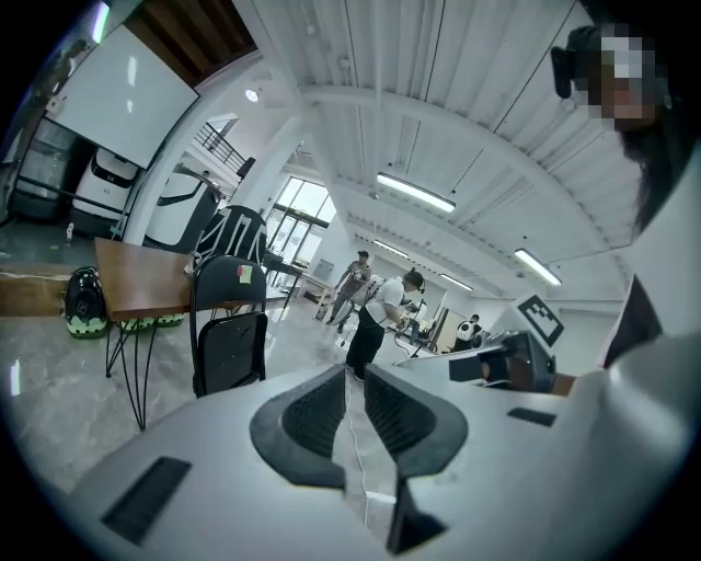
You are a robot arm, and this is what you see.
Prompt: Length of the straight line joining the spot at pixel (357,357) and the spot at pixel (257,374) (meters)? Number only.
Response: 1.29

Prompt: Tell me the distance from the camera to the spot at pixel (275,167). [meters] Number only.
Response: 1.69

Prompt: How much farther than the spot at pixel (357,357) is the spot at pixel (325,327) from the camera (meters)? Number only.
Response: 1.38

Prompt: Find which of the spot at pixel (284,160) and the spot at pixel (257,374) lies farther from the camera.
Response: spot at pixel (284,160)

